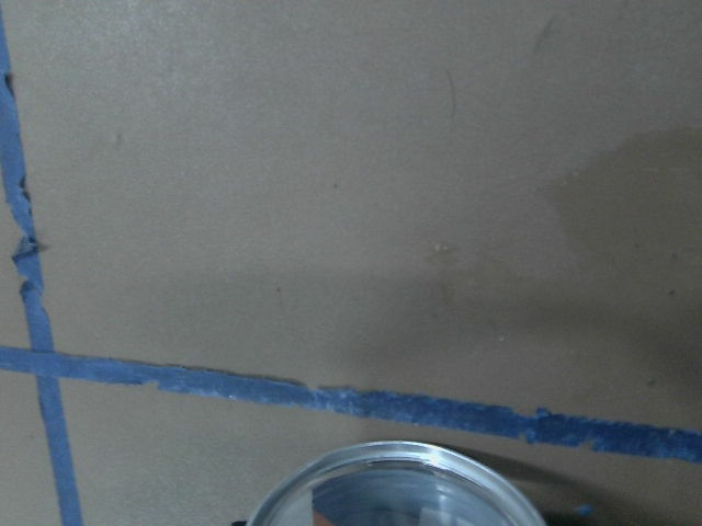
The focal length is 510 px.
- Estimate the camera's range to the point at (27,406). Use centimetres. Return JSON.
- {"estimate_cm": 19.3}
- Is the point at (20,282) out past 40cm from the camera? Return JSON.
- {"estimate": false}
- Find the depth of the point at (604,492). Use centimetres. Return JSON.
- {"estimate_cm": 14.9}
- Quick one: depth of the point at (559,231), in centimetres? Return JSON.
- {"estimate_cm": 13.5}
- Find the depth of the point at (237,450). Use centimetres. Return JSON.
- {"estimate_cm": 17.6}
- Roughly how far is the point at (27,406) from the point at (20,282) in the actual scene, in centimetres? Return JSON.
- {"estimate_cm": 5.0}
